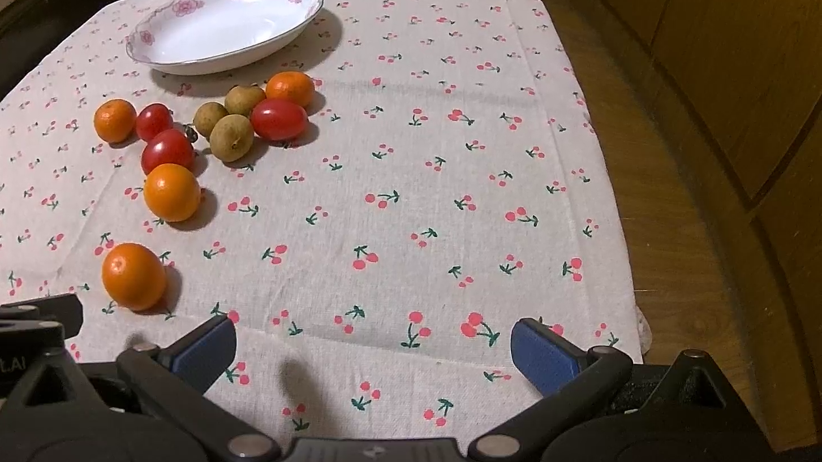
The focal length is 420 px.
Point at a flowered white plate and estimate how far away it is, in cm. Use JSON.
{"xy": [214, 27], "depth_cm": 37.0}
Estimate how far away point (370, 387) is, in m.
0.176
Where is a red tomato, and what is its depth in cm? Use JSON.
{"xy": [276, 120], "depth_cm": 25.7}
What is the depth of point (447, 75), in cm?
31.6
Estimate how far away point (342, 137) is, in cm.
27.5
